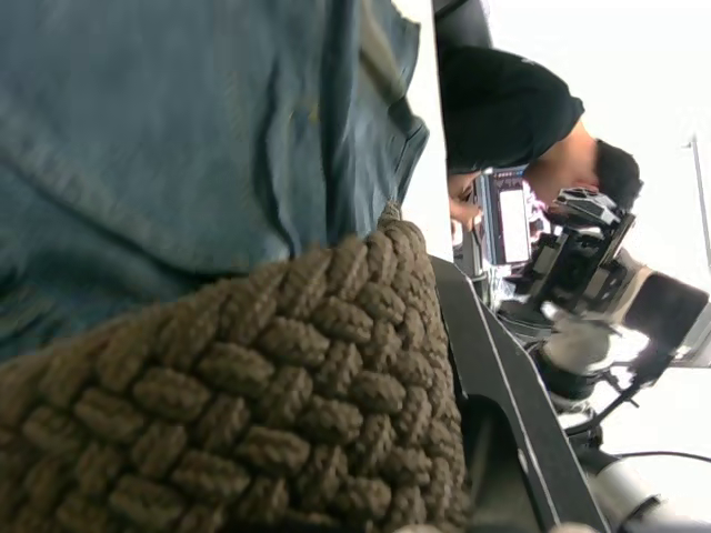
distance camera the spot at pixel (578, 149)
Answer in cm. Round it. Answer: 99 centimetres.
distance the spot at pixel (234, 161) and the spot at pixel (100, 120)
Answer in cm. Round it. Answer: 7 centimetres.
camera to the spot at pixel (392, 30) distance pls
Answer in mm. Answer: 417 millimetres.
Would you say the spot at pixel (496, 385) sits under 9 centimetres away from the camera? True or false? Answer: True.
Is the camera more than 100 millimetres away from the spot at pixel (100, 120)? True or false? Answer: True.
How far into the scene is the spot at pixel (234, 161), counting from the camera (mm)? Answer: 213 millimetres.
